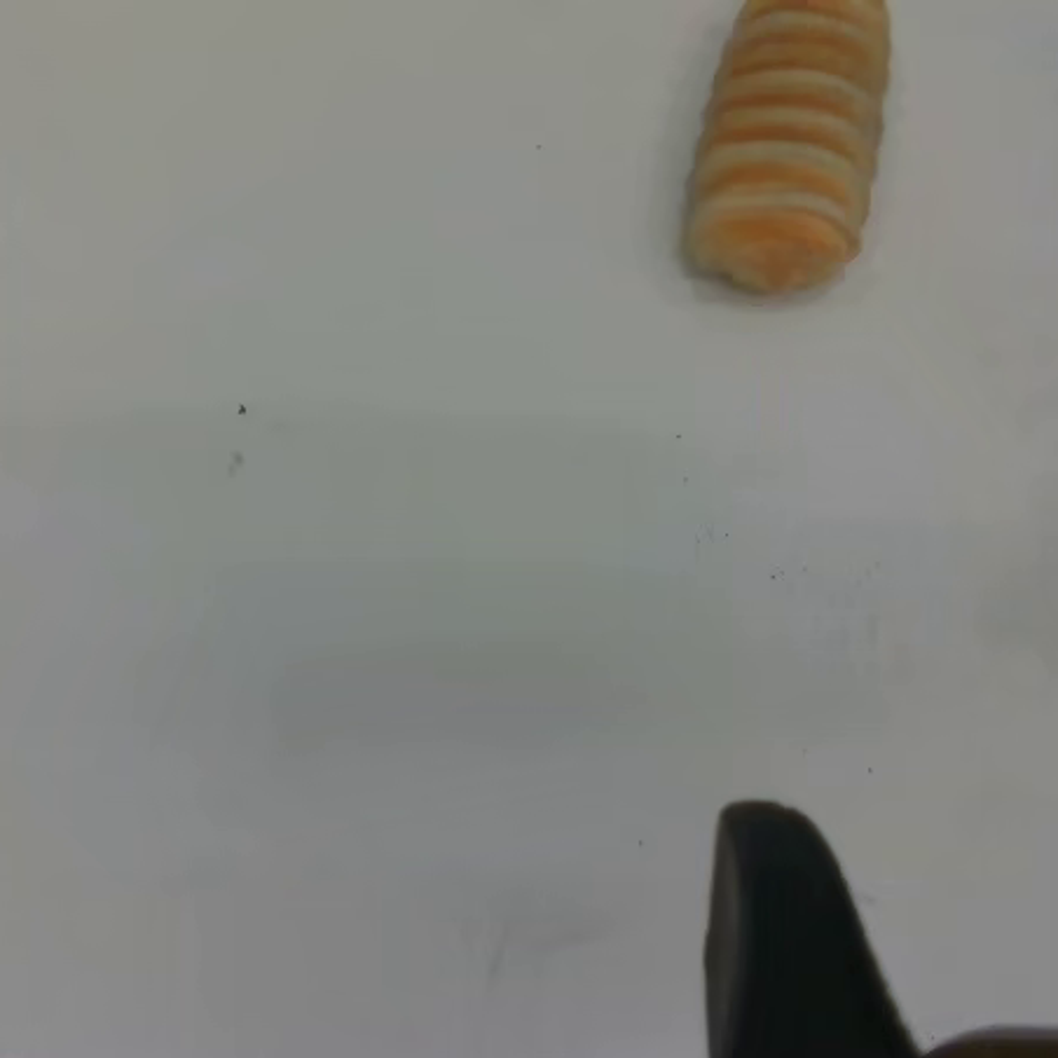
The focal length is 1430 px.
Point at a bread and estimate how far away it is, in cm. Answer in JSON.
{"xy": [789, 141], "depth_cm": 51.2}
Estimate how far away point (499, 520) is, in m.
0.49
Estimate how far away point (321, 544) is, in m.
0.48
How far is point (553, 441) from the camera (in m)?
0.50
